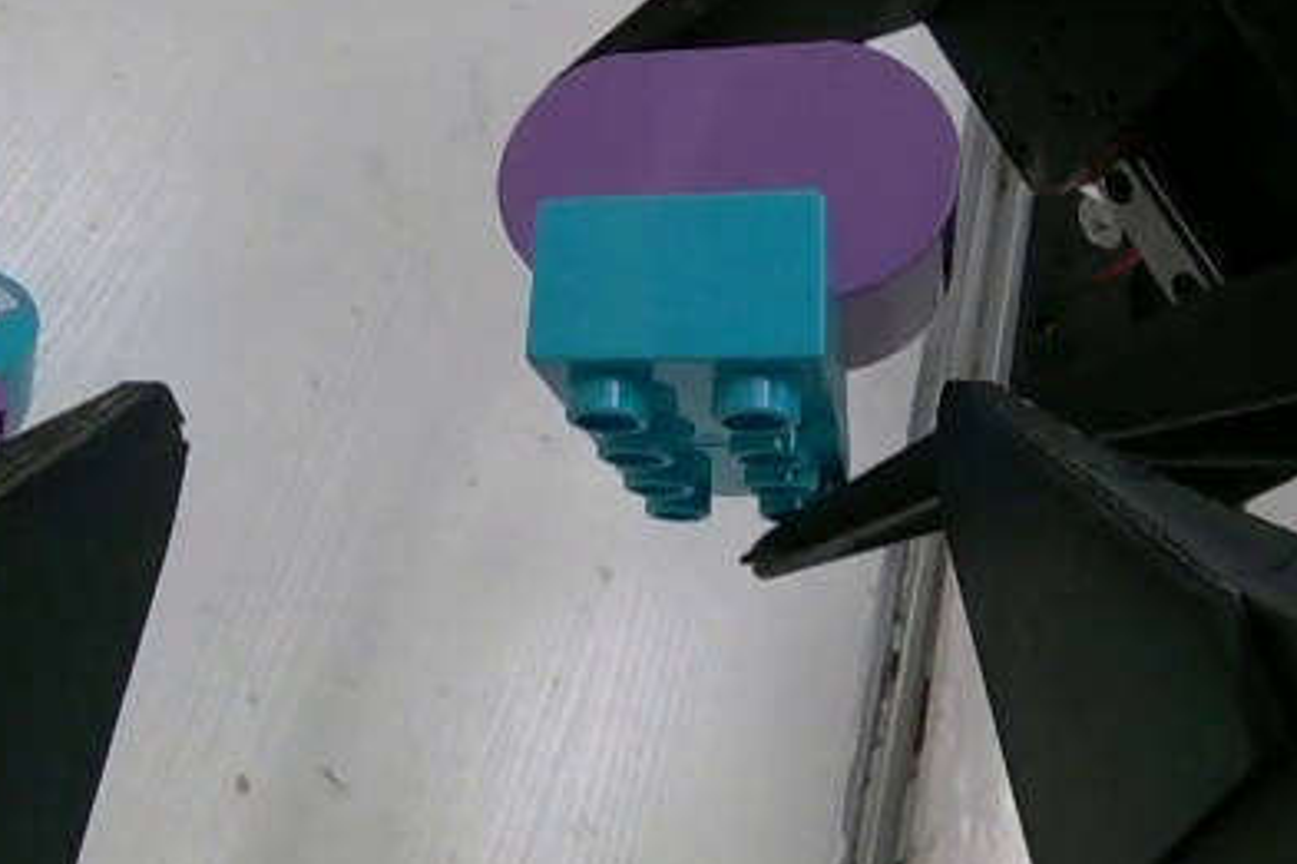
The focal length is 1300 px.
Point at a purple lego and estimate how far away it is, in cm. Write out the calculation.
Location: (835, 117)
Endpoints: (538, 102), (944, 234)
Apparent span = √((944 − 538)² + (234 − 102)²) = 427 px
Actual span ≈ 6.0 cm
Depth = focal length × actual span / apparent span = 1300 × 6.0 / 427 = 18.3 cm
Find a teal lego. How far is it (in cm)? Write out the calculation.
Location: (679, 306)
Endpoints: (534, 364), (838, 352)
Apparent span = √((838 − 534)² + (364 − 352)²) = 304 px
Actual span ≈ 3.2 cm
Depth = focal length × actual span / apparent span = 1300 × 3.2 / 304 = 13.7 cm
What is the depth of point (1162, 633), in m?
0.090
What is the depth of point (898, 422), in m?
0.563
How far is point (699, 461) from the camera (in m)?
0.165
